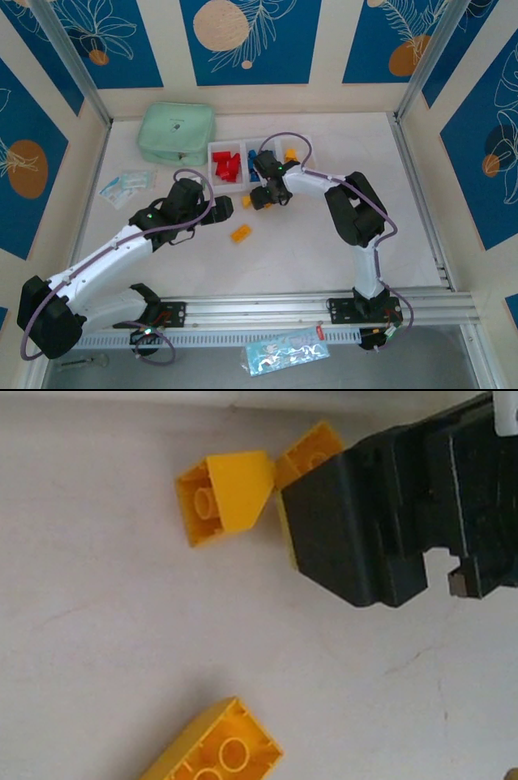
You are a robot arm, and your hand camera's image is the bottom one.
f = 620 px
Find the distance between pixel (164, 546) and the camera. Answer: Roughly 25.9 centimetres.
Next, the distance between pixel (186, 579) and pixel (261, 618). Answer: Roughly 4.0 centimetres.
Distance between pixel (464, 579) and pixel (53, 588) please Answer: Roughly 14.9 centimetres.
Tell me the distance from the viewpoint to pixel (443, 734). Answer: Roughly 32.7 centimetres.
